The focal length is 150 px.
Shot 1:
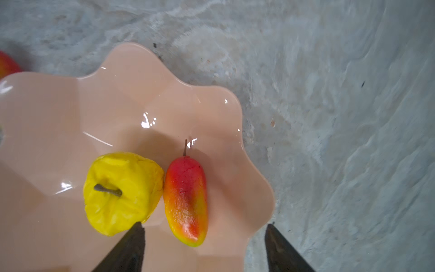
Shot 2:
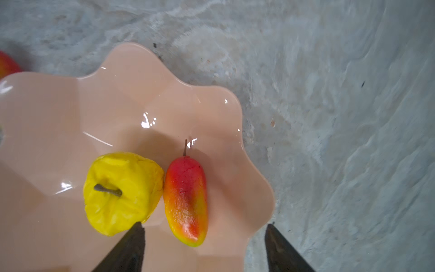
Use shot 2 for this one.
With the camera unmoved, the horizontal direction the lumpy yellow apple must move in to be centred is right.
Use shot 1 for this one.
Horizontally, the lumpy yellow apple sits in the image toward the left.
